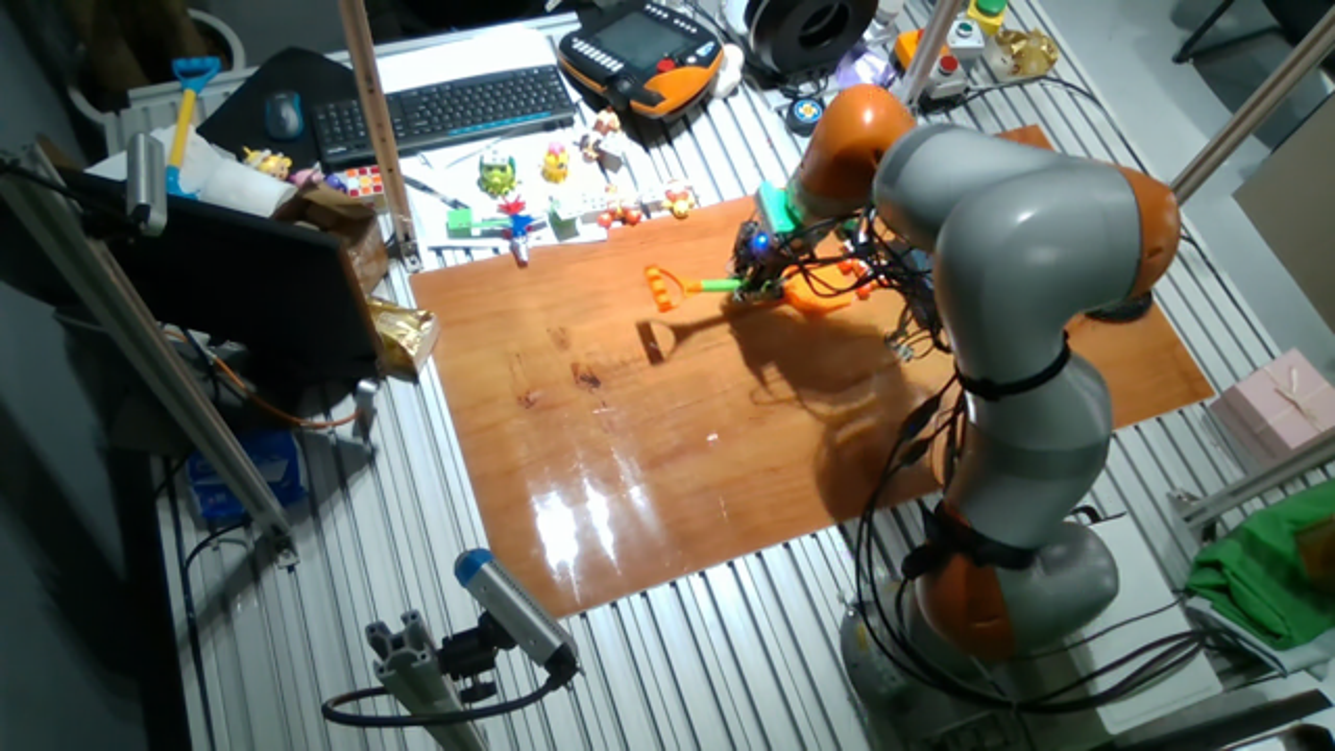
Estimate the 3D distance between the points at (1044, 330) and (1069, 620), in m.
0.333
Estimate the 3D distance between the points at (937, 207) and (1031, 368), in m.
0.208
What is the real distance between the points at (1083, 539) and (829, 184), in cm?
51.2
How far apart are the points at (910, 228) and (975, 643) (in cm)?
43.3
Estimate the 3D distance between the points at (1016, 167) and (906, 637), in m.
0.578
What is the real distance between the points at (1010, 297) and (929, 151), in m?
0.238
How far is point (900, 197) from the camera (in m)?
0.992
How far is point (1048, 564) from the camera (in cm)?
96.7
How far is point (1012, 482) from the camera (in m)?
0.909
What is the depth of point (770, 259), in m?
1.373
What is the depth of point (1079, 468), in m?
0.893
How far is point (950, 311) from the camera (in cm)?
85.1
